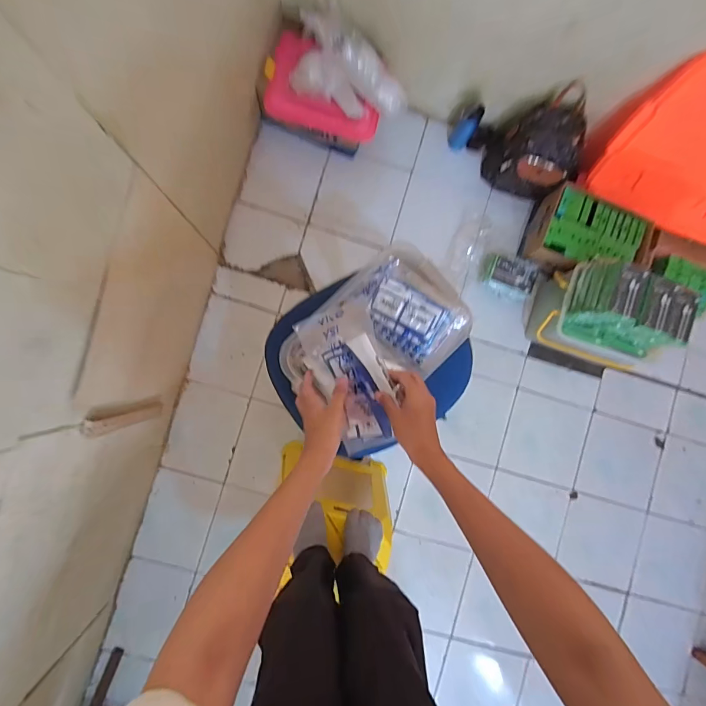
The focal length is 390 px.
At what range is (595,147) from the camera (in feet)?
3.742

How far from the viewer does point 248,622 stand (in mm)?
294

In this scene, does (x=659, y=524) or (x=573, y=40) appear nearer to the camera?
(x=573, y=40)

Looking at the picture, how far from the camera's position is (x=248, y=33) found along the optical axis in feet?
3.292

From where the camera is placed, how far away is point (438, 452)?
1.457 feet

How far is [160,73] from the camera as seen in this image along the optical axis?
0.761m

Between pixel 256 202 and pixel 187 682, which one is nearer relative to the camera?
pixel 187 682

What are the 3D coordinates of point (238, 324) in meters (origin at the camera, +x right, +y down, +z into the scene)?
(-0.370, -0.093, 1.280)

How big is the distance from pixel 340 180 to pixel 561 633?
129.5cm

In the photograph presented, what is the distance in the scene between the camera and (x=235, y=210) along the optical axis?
50.67 inches

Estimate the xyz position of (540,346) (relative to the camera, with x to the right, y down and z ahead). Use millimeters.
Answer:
(643, -23, 1352)

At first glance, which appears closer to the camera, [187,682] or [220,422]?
[187,682]

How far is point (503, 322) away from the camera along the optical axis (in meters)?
1.351

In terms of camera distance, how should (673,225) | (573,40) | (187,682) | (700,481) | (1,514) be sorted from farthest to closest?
(700,481) > (673,225) > (573,40) > (1,514) > (187,682)

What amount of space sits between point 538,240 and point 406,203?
0.445m

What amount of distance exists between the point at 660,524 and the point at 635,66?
1.396 m

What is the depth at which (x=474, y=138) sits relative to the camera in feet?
4.280

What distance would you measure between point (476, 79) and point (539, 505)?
1.354 meters

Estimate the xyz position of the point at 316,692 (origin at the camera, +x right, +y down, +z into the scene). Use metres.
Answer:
(-0.041, 0.374, 0.435)

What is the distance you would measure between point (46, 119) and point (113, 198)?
172 mm

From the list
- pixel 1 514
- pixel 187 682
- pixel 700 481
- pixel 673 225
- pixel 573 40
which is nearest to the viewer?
pixel 187 682

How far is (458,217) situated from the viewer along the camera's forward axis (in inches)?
53.06

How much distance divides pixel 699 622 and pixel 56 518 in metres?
1.972
